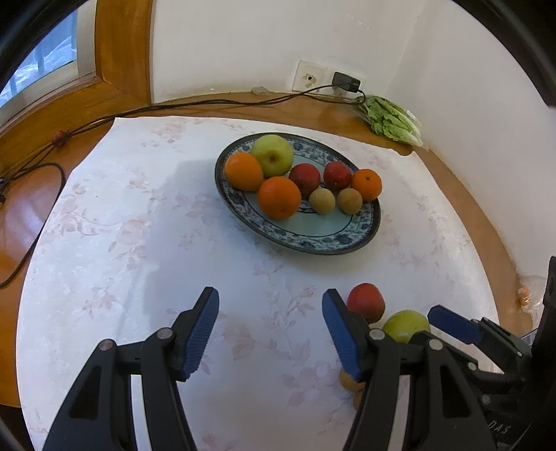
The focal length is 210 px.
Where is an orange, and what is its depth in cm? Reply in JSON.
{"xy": [278, 193], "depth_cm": 16.4}
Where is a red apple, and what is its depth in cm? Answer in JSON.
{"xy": [365, 301], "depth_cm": 13.7}
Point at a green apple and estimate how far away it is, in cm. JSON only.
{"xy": [273, 152], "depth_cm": 18.6}
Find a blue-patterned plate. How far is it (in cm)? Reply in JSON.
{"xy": [333, 233], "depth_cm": 18.9}
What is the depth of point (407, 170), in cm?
32.4
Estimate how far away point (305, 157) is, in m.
0.253
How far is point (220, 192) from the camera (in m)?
0.169
